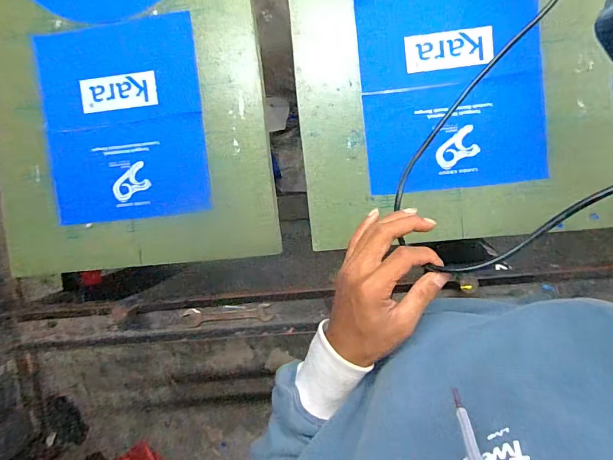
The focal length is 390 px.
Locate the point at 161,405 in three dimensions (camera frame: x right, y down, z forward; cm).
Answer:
(-54.1, 65.7, 150.9)

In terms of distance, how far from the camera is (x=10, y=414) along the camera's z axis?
56.83 inches

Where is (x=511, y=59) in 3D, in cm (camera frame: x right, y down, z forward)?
(28.6, -23.9, 51.6)

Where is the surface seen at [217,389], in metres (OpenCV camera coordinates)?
(-0.337, 0.608, 1.519)

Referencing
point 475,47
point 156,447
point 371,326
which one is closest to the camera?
point 371,326

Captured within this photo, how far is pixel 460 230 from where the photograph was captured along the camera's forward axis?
0.554 metres

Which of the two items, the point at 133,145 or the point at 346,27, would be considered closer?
the point at 346,27

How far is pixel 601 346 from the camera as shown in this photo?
271mm

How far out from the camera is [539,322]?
1.070ft

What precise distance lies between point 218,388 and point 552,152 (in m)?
1.399

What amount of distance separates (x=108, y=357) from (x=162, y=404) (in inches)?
10.48

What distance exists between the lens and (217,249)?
62.7 cm

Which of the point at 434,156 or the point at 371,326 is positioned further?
the point at 434,156

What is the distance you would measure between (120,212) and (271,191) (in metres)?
0.243

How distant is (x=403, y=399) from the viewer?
0.312 metres

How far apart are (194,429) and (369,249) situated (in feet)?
4.825

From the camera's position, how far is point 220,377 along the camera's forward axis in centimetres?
151.9

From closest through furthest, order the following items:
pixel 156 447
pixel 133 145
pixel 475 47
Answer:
pixel 475 47, pixel 133 145, pixel 156 447

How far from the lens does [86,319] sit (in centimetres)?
64.1

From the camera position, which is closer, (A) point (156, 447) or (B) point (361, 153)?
(B) point (361, 153)

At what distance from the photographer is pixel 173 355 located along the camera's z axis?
1.506 m

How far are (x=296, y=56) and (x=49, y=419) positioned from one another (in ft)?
5.541

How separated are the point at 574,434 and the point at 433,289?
0.137 meters
